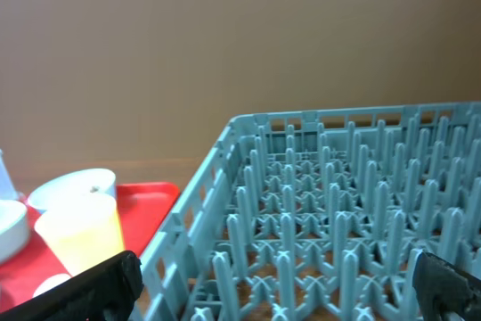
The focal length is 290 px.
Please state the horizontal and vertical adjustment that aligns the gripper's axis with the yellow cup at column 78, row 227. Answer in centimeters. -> 22.4 centimeters to the left, 13.3 centimeters down
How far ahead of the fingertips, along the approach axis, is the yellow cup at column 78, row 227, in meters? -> approximately 0.188 meters
